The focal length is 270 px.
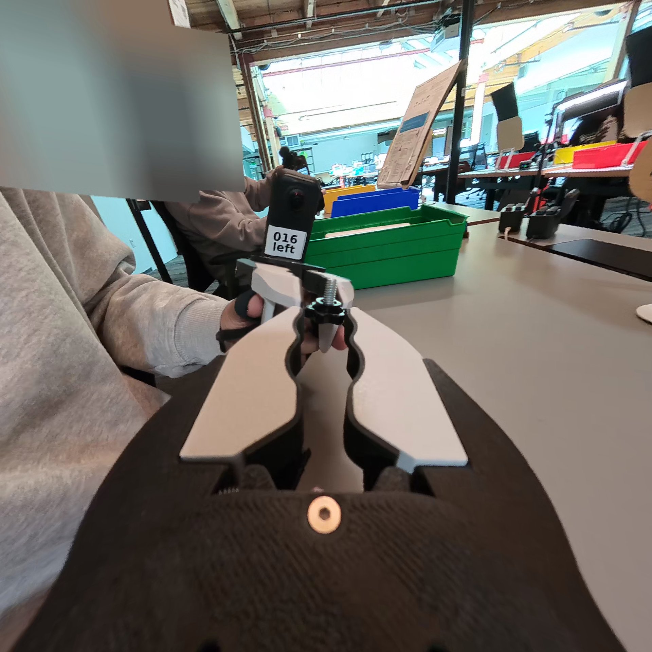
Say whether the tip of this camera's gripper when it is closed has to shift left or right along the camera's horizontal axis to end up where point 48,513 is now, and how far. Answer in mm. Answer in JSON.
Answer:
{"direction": "left", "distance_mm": 158}

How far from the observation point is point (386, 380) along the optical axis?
87 millimetres

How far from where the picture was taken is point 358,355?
98 mm

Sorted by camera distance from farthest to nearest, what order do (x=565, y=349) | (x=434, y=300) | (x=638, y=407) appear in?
(x=434, y=300)
(x=565, y=349)
(x=638, y=407)

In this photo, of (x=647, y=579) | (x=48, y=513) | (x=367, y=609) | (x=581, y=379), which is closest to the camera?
(x=367, y=609)

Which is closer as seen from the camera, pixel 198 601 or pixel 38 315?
pixel 198 601

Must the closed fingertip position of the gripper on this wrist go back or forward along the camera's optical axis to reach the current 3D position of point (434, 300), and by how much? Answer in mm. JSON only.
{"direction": "forward", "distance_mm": 278}

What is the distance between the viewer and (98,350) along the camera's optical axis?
231 mm

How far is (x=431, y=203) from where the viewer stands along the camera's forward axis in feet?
4.186

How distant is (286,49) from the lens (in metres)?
4.850

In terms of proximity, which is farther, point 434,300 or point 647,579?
point 434,300

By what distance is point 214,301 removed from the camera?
1.044ft

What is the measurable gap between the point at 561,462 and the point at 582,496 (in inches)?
0.88

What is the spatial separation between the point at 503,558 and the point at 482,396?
0.230 m

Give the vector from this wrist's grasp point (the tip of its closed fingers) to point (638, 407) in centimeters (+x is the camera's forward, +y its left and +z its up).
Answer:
(6.7, -24.4, -7.1)

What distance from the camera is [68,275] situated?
0.270 meters

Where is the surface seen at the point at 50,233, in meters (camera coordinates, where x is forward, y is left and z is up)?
(0.259, 0.261, 0.087)

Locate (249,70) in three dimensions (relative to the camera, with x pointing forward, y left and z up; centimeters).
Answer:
(489.0, 136.9, 457.4)

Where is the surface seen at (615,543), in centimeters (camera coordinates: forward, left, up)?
(14.6, -15.5, -11.6)

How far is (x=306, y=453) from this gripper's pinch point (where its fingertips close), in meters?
0.132

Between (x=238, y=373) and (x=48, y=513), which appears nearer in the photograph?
(x=238, y=373)

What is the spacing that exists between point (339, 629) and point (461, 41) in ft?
6.366

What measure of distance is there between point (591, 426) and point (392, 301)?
27.8 centimetres

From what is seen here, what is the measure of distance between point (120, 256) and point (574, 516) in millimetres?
483

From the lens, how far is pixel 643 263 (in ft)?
1.404

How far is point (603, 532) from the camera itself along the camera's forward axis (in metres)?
0.150

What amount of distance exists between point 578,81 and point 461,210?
21.567ft
